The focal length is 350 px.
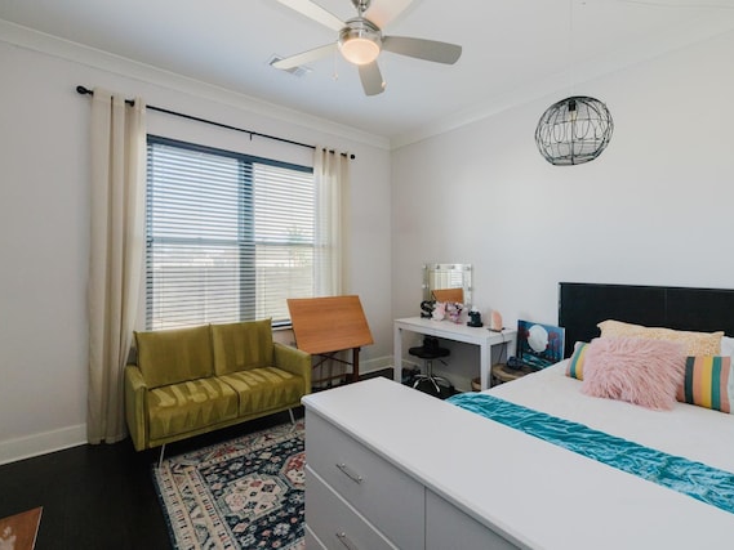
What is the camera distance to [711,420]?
1532 mm

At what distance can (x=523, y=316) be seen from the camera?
3.12 metres

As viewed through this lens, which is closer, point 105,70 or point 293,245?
point 105,70

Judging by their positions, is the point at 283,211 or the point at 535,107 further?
the point at 283,211

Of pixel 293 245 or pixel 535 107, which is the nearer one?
pixel 535 107

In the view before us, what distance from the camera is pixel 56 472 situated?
7.46 ft

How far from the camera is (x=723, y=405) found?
5.30 ft

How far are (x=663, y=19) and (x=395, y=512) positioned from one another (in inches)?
121

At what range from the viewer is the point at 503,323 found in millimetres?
3249

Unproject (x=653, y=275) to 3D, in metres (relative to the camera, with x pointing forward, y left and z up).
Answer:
(2.34, -1.96, 0.00)

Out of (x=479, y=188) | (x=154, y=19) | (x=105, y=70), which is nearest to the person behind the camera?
(x=154, y=19)

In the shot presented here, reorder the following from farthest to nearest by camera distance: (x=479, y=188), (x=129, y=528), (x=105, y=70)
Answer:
(x=479, y=188) → (x=105, y=70) → (x=129, y=528)

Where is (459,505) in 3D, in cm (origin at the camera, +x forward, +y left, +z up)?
(80, -22, -53)

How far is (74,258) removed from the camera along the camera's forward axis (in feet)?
8.55

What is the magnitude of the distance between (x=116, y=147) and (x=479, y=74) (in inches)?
111

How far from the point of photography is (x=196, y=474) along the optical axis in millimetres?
2222

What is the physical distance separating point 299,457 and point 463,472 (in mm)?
1796

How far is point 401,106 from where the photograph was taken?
3407mm

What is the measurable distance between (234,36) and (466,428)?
107 inches

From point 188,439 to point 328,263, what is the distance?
2.00 metres

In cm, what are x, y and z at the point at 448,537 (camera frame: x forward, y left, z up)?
(85, -20, -64)

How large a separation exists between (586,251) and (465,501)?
251 cm

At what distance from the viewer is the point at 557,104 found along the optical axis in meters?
1.84
